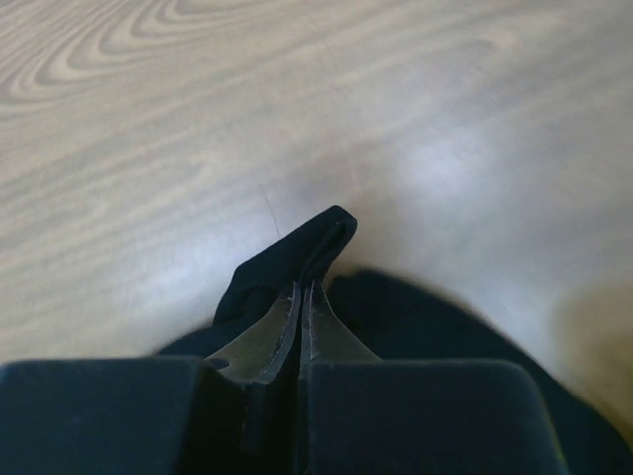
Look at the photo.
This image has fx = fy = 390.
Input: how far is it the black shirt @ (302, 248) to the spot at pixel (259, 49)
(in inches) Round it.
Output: 4 in.
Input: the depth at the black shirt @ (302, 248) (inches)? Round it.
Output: 8 in.
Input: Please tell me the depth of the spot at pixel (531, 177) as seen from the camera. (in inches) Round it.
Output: 7 in.
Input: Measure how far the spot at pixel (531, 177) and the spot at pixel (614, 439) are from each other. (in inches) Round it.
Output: 5 in.
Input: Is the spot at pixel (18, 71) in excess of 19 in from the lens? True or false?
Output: False.
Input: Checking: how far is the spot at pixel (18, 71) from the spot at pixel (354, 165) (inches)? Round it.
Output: 7 in.
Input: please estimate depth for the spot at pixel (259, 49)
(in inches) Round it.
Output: 7 in.
